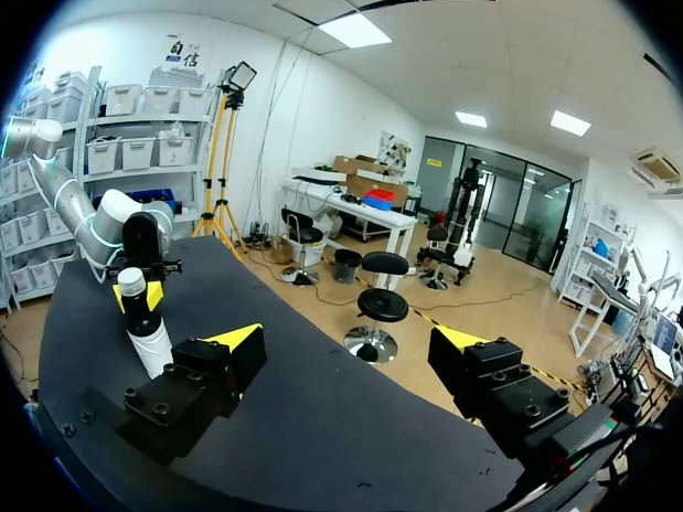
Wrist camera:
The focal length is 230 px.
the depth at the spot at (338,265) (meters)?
~2.175 m
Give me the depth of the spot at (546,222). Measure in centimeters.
~340.2 cm
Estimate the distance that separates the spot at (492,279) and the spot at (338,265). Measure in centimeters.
~228.0 cm
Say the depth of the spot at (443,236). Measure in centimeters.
~254.6 cm
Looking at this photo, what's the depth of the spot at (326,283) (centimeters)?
~217.3 cm
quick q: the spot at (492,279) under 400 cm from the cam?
yes
